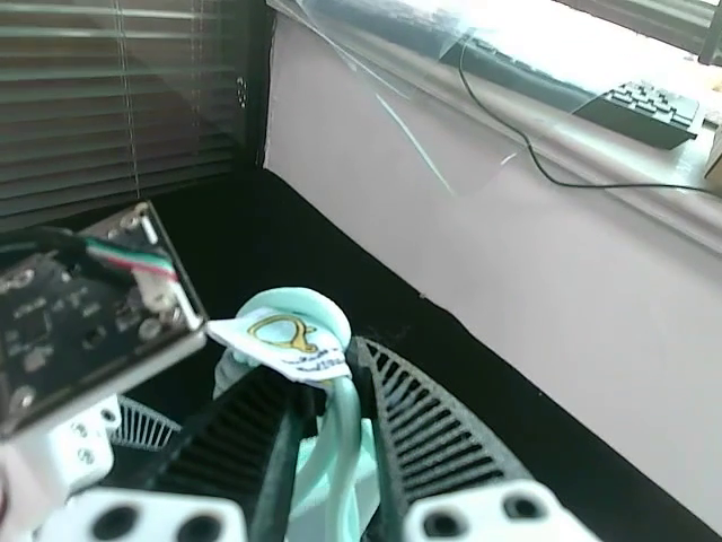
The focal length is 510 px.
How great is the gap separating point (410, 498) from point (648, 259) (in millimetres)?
391

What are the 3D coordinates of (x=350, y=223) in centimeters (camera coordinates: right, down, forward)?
(-3.4, -6.8, 71.0)

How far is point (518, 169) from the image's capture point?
46.1cm

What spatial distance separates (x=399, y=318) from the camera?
0.619m

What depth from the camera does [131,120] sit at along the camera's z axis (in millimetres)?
678

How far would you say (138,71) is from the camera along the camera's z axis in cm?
64.3

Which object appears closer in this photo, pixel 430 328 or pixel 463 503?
pixel 463 503

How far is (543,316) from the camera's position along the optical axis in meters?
0.512

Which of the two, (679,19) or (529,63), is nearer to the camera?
(529,63)

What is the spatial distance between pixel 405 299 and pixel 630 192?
327 millimetres

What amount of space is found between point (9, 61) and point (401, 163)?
17.22 inches

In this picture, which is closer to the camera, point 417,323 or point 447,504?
point 447,504

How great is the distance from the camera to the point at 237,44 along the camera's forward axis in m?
0.709

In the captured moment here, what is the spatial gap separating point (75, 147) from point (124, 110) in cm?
7.9

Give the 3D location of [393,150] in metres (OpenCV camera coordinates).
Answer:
(0.021, -0.139, 0.587)

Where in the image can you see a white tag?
(281, 337)

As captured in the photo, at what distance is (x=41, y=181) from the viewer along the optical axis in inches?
25.78

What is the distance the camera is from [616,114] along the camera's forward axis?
38.9cm
